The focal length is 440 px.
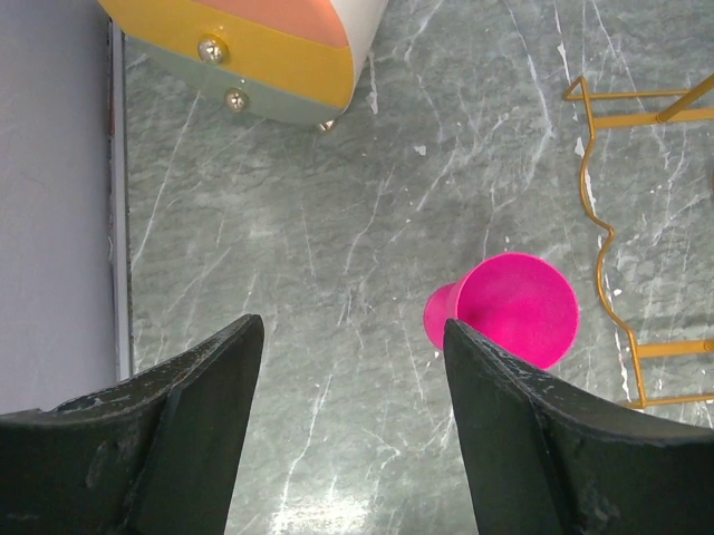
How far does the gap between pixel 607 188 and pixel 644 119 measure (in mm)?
76

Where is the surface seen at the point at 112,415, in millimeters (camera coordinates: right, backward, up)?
(-39, -69, -23)

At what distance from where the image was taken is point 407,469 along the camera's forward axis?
0.434 metres

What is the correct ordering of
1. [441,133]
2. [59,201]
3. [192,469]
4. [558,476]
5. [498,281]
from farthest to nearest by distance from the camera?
[441,133] → [59,201] → [498,281] → [192,469] → [558,476]

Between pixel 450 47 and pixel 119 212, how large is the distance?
16.29 inches

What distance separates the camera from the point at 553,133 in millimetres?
485

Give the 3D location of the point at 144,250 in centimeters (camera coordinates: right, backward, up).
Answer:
(-22.5, -46.2, 2.2)

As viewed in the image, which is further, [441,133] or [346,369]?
[441,133]

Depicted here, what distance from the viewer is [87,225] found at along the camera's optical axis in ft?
1.475

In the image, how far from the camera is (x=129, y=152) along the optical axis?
0.477 metres

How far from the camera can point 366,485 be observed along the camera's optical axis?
0.432 meters

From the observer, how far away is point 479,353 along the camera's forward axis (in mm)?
116

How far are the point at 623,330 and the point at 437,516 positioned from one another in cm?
27.0

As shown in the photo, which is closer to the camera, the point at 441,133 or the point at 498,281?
the point at 498,281

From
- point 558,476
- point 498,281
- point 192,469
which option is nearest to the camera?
point 558,476

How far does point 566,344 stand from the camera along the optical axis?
0.293 meters

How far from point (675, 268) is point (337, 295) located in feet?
1.195

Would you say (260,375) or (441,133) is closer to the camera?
(260,375)

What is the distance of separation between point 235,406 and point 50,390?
0.342 metres

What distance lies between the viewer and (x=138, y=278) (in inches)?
18.03

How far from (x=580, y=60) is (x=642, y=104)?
0.085 meters

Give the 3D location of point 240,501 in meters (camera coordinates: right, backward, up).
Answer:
(-0.114, -0.429, -0.228)

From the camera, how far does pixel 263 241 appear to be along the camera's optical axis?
465mm
